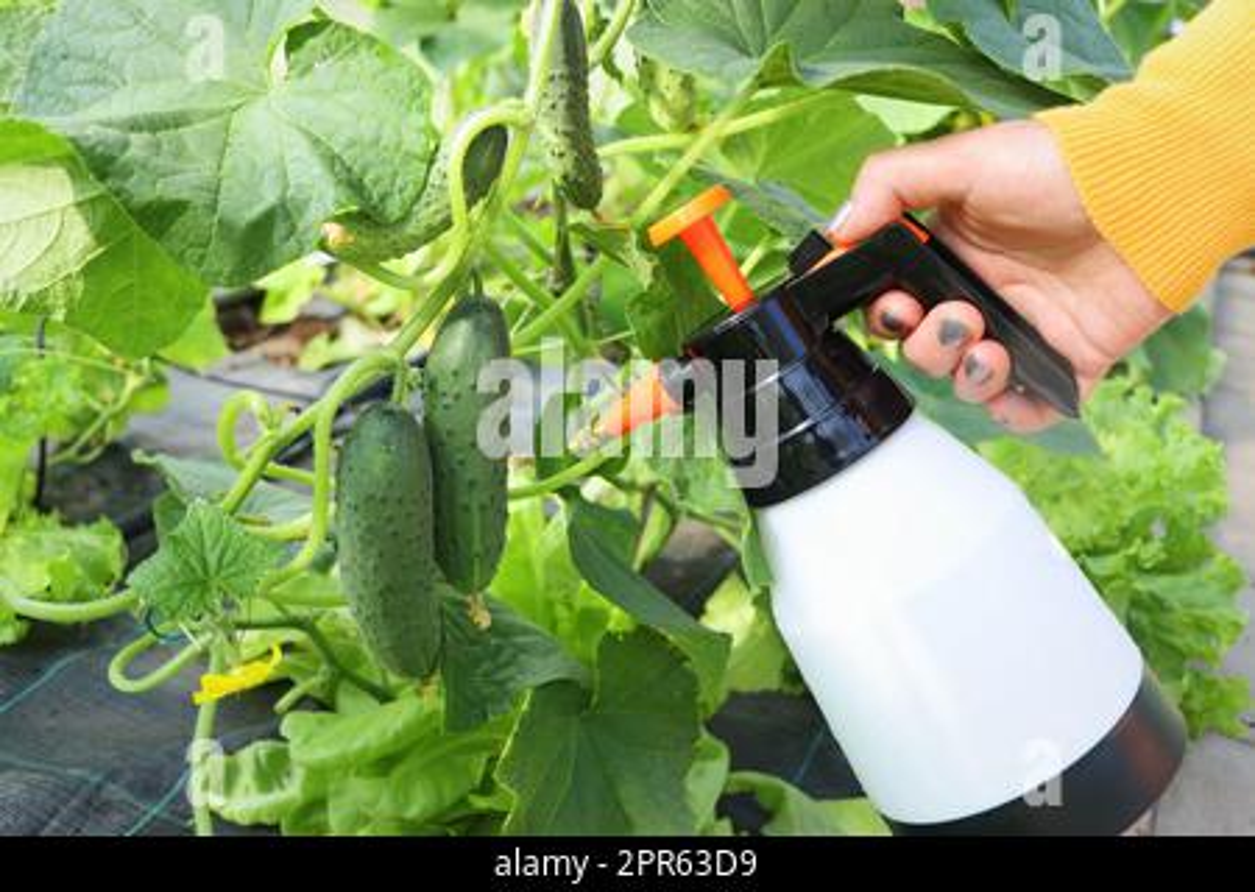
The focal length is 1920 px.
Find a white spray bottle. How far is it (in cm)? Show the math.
Location: (924, 558)
Edges: (723, 190), (1075, 832)
Apparent size = sqrt((1075 - 723)**2 + (832 - 190)**2) = 732 px
Real size ~ 27.5 cm
Depth = focal length * real size / apparent size = 1920 * 27.5 / 732 = 72.1 cm
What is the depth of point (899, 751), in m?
0.734
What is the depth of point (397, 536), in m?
0.698
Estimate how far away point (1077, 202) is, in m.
0.799
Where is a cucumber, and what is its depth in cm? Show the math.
Location: (461, 444)
Edges: (464, 302), (467, 592)
Apparent size = sqrt((467 - 464)**2 + (592 - 302)**2) = 290 px
Real size ~ 10.8 cm
Depth = focal length * real size / apparent size = 1920 * 10.8 / 290 = 71.5 cm
